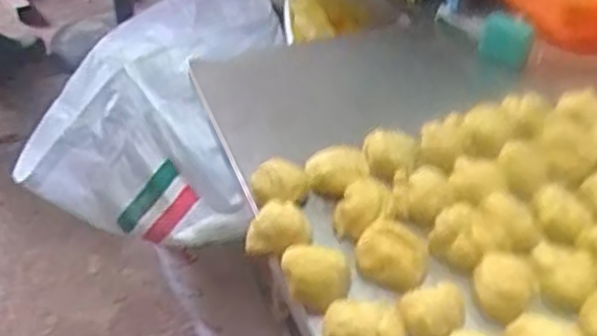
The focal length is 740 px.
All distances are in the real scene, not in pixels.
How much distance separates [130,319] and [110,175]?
590 millimetres

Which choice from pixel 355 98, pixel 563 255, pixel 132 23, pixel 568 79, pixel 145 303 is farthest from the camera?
pixel 145 303

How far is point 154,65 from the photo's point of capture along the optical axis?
792 millimetres

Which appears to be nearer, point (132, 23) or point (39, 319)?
point (132, 23)

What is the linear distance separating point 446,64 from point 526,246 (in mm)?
318

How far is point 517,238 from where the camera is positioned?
523 mm

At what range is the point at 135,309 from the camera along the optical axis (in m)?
1.424

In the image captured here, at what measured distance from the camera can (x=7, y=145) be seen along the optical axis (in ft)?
5.782

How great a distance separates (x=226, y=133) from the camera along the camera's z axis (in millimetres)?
862

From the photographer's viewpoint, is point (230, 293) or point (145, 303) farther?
point (145, 303)

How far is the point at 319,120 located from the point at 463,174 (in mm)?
284

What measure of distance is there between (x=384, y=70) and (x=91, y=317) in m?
0.901

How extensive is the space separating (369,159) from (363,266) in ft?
0.339

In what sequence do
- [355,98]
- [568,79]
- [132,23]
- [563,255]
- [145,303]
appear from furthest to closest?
[145,303], [132,23], [355,98], [568,79], [563,255]

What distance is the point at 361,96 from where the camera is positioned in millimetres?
820

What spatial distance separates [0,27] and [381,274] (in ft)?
5.945

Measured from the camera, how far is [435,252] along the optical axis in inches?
20.35

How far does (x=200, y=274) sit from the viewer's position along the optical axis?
0.978m

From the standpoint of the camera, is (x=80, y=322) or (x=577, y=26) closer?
(x=577, y=26)

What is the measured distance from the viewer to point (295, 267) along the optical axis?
19.05 inches

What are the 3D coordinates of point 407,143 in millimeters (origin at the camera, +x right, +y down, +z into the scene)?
(87, -20, 593)

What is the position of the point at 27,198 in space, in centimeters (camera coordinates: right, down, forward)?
(-60.3, 6.8, 166.1)

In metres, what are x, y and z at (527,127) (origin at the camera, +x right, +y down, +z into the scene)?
(0.193, -0.034, 0.624)
